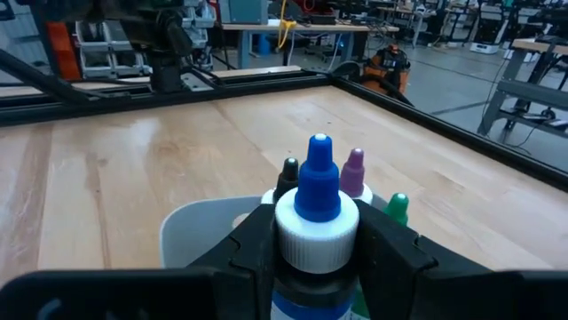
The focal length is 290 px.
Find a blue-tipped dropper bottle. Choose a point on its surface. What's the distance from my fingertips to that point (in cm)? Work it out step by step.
Where the fingertips would meet: at (313, 210), depth ~ 10.9 cm
Blue-tipped dropper bottle: at (316, 209), depth ~ 8.5 cm
Ahead = object depth - fingertip depth = 8.5 - 10.9 = -2.4 cm
Right of the fingertips ~ -0.1 cm
Down from the fingertips ~ -0.4 cm
Distance = sqrt(ahead**2 + right**2 + down**2) = sqrt((-2.4)**2 + (-0.1)**2 + (-0.4)**2) = 2.4 cm
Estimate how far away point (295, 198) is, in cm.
9.1
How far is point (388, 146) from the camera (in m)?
0.44
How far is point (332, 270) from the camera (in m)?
0.09
